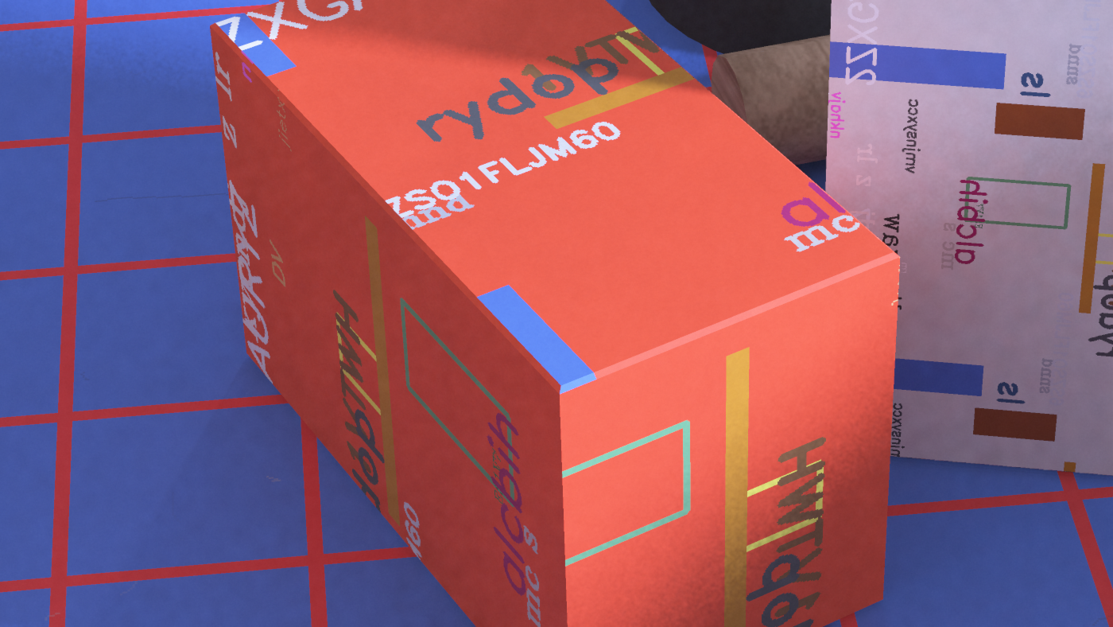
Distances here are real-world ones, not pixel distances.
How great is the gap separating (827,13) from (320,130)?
6.71 inches

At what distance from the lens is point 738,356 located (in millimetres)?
501

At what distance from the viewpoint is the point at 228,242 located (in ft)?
2.111

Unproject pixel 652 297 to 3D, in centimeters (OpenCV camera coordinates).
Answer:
(1.5, -0.2, 50.1)

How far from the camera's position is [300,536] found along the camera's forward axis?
1.881 ft

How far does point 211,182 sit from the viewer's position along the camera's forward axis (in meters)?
0.660

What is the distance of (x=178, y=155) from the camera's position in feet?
2.190

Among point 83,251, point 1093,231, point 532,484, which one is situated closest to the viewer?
point 532,484

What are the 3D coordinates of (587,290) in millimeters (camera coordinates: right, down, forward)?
(5, -4, 503)

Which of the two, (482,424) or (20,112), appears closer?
(482,424)

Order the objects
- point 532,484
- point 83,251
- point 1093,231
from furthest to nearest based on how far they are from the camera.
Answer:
1. point 83,251
2. point 1093,231
3. point 532,484

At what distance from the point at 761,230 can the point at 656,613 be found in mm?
66

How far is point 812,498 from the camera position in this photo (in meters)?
0.530

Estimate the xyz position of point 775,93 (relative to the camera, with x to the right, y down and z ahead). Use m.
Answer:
(0.044, -0.044, 0.640)

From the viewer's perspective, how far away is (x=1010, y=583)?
55.9 cm

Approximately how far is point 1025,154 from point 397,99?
0.353ft

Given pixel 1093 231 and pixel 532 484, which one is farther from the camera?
pixel 1093 231

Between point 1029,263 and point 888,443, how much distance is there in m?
0.045

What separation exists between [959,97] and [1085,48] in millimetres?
23

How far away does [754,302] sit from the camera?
0.499m

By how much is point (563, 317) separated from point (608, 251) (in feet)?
0.061

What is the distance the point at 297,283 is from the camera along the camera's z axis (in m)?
0.573
